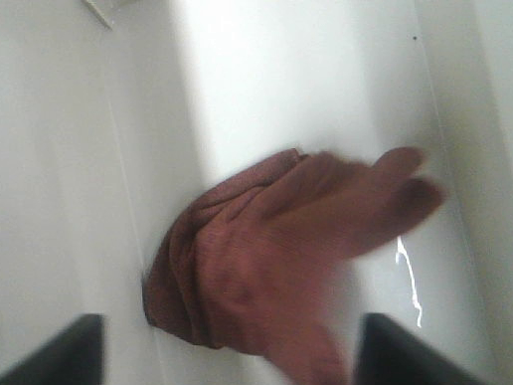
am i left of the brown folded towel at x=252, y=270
Yes.

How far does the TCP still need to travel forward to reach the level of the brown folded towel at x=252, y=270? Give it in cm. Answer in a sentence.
Along where the gripper points, the separation between its tips and the brown folded towel at x=252, y=270 is 19 centimeters.

